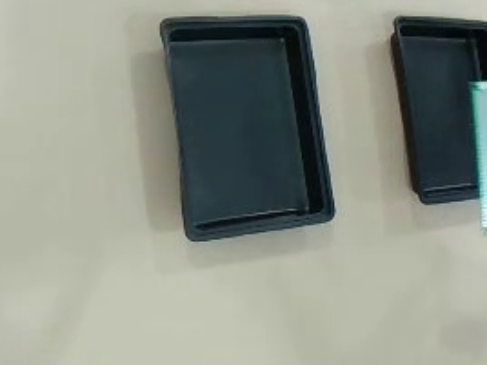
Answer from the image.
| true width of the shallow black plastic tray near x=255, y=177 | 0.128 metres |
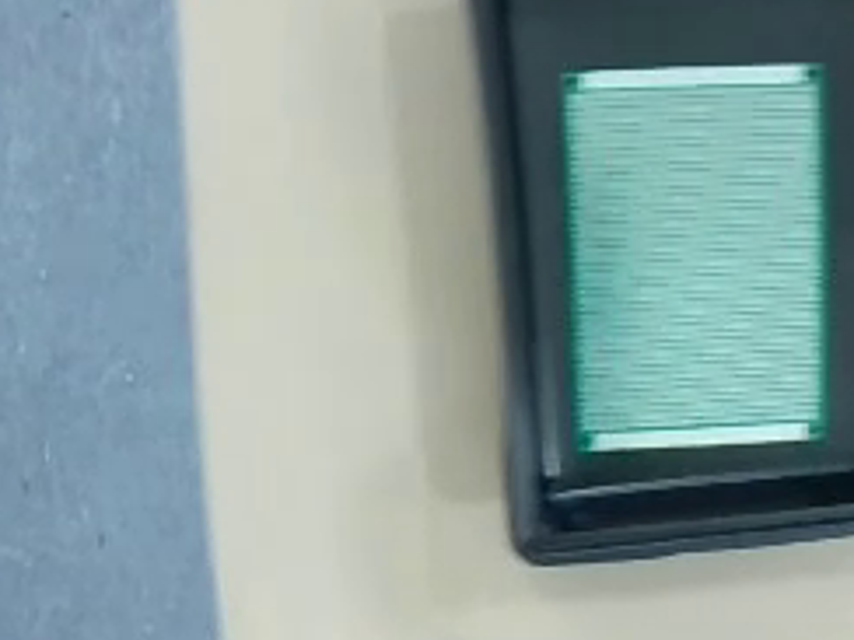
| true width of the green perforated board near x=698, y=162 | 0.080 metres |
